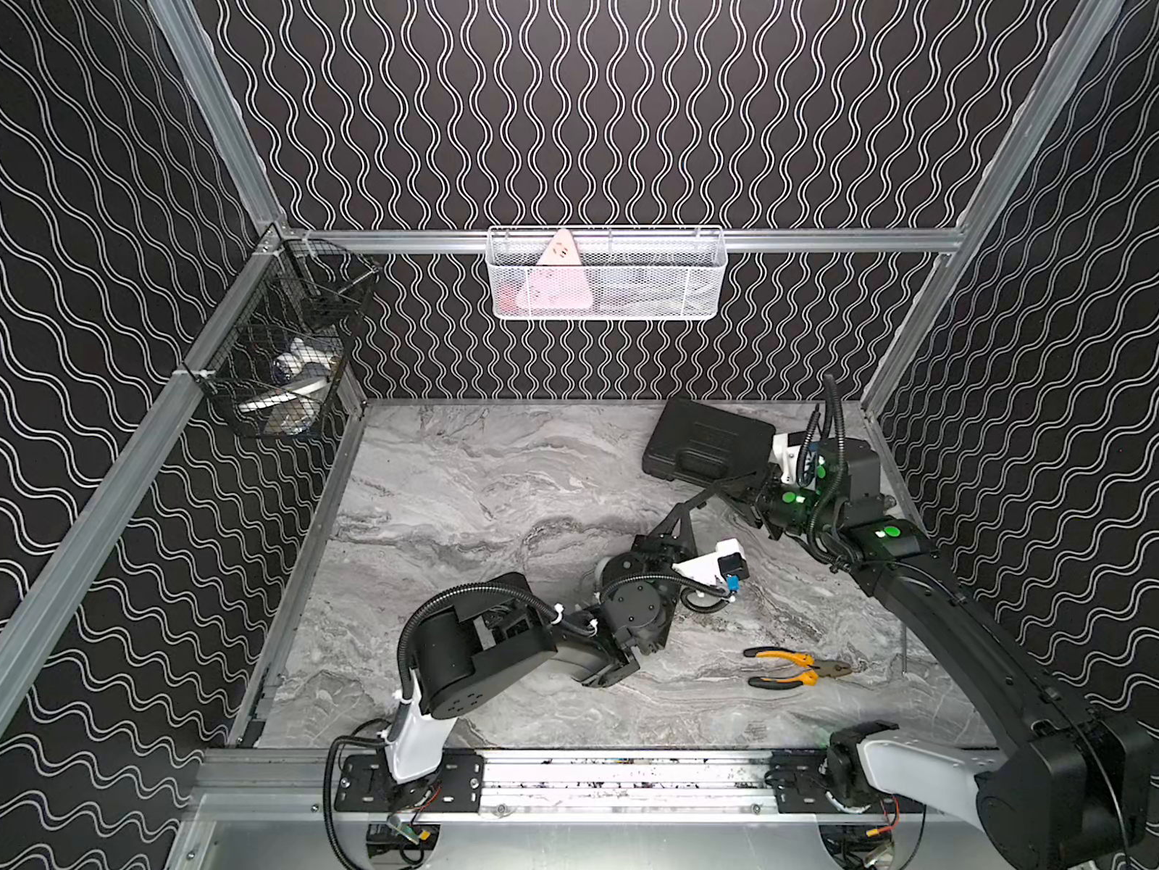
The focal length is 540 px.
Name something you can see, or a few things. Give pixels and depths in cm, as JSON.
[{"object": "white twin-bell alarm clock", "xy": [639, 610], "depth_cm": 63.5}, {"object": "yellow-handled pliers", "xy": [814, 667], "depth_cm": 86.0}, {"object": "black plastic tool case", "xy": [691, 442], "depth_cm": 109.0}]
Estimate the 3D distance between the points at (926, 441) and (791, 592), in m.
0.44
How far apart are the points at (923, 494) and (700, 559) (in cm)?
65.5
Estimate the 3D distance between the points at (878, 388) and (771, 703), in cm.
74.5
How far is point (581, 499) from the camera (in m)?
1.07
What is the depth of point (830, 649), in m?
0.88
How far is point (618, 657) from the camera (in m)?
0.67
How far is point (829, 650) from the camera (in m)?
0.88
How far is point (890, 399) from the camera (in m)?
1.21
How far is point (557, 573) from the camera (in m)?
0.97
